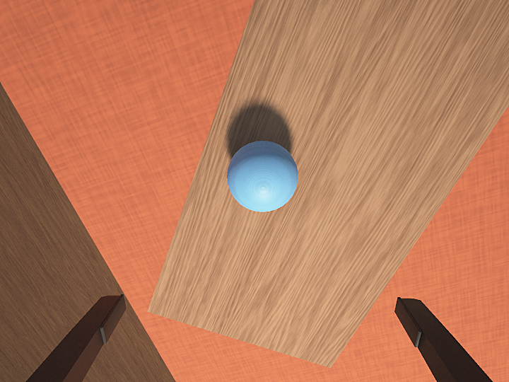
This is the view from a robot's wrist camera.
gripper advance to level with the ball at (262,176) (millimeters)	114
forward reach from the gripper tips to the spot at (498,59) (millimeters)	173
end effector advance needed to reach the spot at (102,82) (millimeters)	169
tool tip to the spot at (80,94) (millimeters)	233
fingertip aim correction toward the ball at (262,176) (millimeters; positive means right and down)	2, -10
